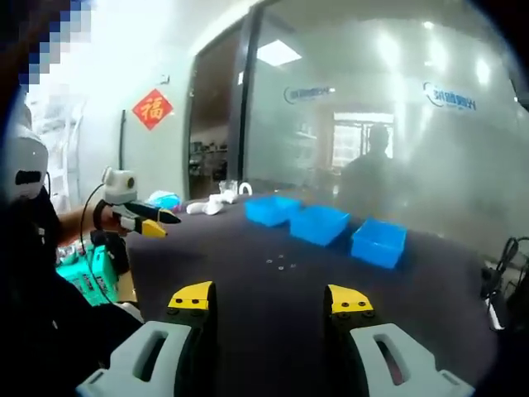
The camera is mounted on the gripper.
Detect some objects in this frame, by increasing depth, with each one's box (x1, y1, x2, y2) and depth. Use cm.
blue plastic bin: [351, 219, 407, 269]; 42.0 cm
blue plastic bin: [245, 196, 302, 227]; 49.7 cm
blue plastic bin: [290, 206, 350, 246]; 53.8 cm
white plastic object: [186, 203, 207, 214]; 56.6 cm
white plastic object: [203, 201, 224, 215]; 58.8 cm

